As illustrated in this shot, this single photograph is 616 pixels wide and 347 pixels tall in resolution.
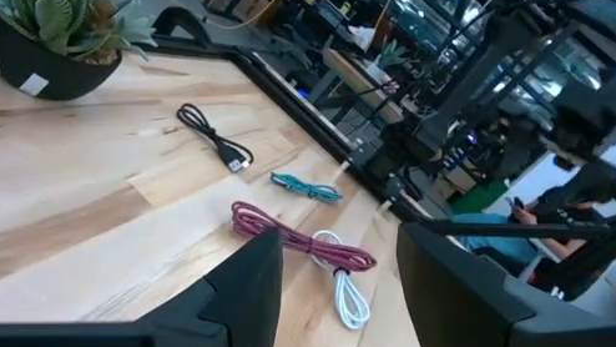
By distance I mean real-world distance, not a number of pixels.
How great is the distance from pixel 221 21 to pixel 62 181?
4.225m

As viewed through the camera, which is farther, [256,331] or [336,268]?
[336,268]

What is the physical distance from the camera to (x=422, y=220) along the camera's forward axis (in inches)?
30.58

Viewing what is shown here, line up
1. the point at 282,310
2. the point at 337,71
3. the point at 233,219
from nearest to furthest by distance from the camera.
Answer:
1. the point at 282,310
2. the point at 233,219
3. the point at 337,71

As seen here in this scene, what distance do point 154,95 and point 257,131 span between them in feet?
0.579

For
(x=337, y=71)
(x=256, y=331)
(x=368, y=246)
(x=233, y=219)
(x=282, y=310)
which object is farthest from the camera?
(x=337, y=71)

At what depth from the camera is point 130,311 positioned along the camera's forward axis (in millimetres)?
257

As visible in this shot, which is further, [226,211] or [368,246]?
[368,246]

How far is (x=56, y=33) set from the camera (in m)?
0.295

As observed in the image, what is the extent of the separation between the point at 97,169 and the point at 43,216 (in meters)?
0.074

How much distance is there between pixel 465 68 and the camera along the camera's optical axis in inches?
27.65

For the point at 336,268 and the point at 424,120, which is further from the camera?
the point at 424,120

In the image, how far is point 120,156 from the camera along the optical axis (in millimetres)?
361

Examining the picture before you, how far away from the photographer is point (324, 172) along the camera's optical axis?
67.9 cm

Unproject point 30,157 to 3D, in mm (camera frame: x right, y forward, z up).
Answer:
(-205, 293, 12)

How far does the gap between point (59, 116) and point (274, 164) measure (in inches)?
11.27

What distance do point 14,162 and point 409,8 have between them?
14.586 feet

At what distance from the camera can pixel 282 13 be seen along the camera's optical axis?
4.706 m

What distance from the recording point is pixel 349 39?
3.822 meters

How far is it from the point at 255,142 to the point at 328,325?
289 mm

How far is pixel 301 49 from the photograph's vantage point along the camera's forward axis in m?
4.855

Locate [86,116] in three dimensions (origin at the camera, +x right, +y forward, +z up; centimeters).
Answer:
(-20.6, 37.0, 5.3)

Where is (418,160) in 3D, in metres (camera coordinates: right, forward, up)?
(0.205, 0.754, 0.024)
